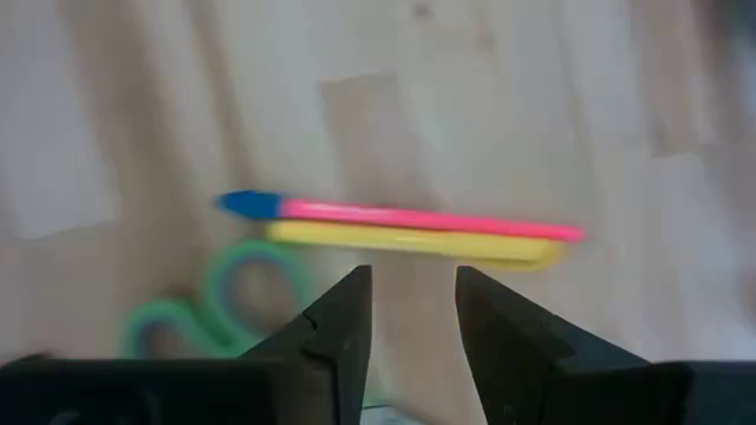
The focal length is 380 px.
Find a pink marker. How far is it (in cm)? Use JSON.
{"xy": [261, 206], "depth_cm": 15.8}
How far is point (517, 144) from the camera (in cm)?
19.1
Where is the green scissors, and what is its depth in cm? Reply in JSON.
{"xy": [208, 324], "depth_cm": 15.7}
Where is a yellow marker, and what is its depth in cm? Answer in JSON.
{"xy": [515, 253], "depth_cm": 18.5}
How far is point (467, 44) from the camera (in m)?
0.183
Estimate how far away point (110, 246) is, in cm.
14.6
